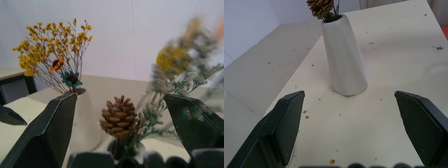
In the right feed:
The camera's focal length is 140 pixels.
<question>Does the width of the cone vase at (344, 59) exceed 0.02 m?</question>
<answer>Yep</answer>
